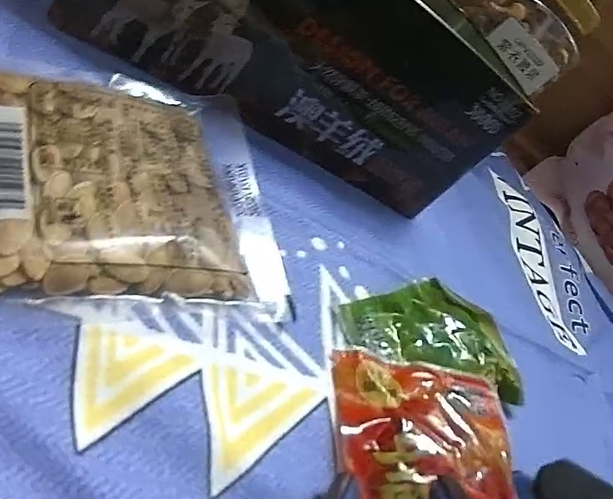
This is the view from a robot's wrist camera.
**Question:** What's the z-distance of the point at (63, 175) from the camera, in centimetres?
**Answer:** Around 14 centimetres.

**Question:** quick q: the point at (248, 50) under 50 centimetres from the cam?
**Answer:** Yes.

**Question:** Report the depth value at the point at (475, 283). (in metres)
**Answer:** It's 0.30 metres away.

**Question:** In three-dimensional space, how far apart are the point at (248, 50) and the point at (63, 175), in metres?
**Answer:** I'd say 0.10 metres.

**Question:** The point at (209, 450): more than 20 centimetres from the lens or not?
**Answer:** No.

